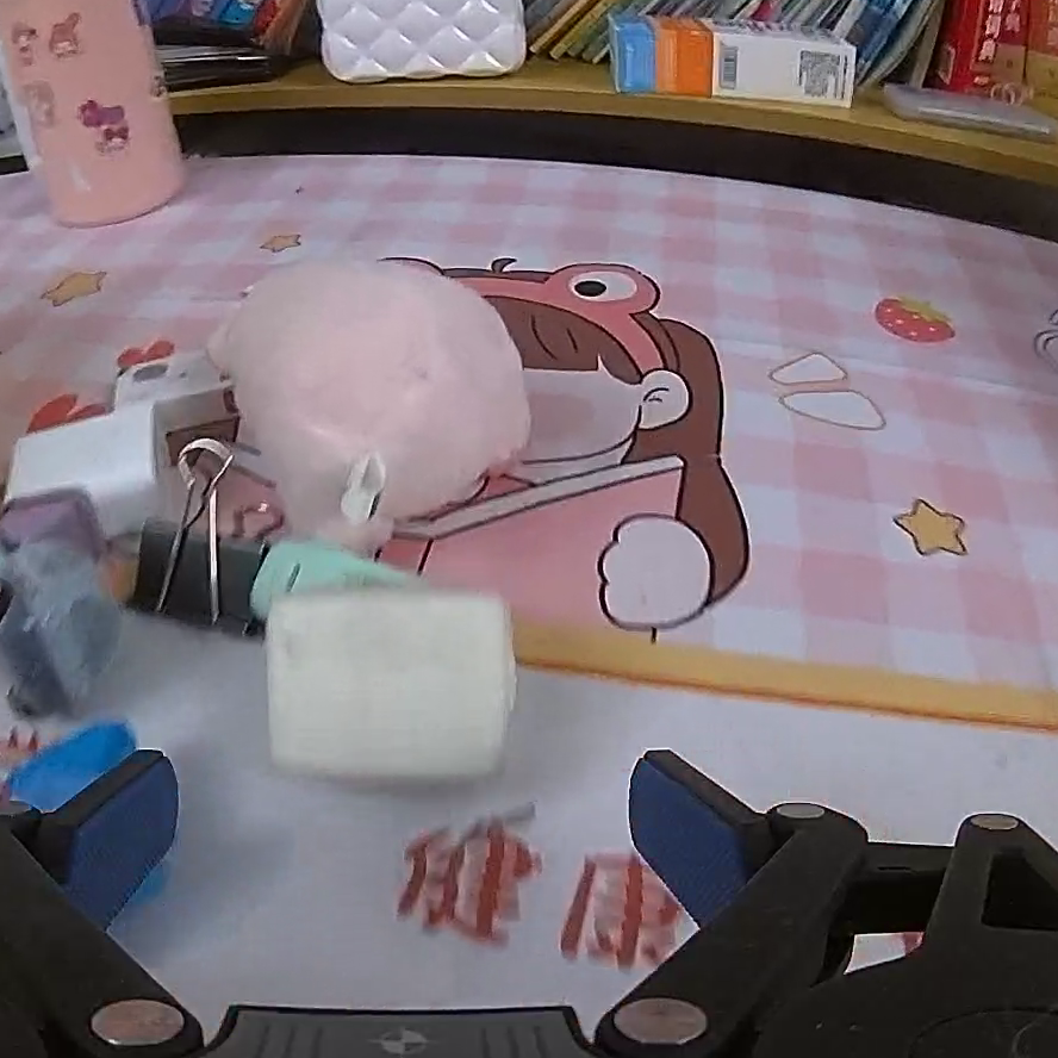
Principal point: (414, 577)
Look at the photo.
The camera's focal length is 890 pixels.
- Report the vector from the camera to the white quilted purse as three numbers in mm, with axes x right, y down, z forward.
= (16, -316, 460)
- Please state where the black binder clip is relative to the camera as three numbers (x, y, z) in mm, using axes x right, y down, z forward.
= (-57, 4, 245)
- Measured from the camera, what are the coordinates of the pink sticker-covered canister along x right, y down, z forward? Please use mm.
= (-168, -254, 423)
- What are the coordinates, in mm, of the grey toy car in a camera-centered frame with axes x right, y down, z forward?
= (-89, 16, 207)
